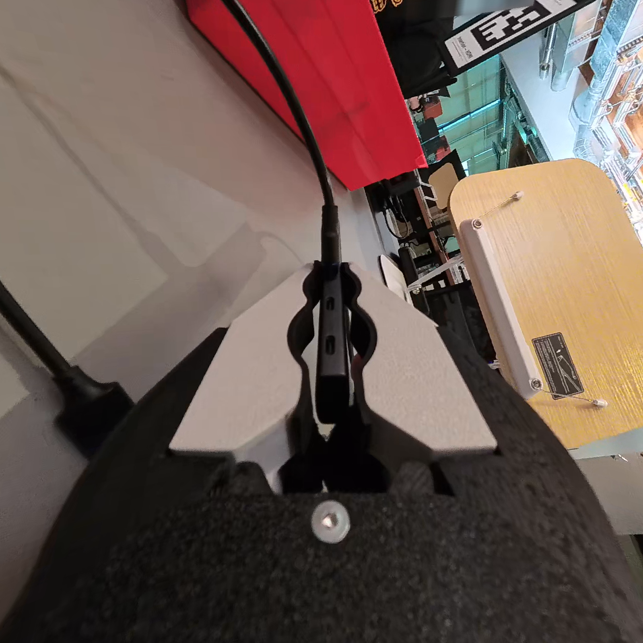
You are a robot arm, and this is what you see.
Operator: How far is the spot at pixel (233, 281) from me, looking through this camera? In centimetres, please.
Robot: 16.4cm.
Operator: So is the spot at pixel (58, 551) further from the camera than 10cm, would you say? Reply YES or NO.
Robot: NO.
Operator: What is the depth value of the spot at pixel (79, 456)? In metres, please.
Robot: 0.090m.
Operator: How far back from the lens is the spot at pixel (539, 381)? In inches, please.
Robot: 13.4in.
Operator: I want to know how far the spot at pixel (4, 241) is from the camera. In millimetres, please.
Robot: 87mm.
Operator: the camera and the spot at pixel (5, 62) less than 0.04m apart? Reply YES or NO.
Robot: NO.
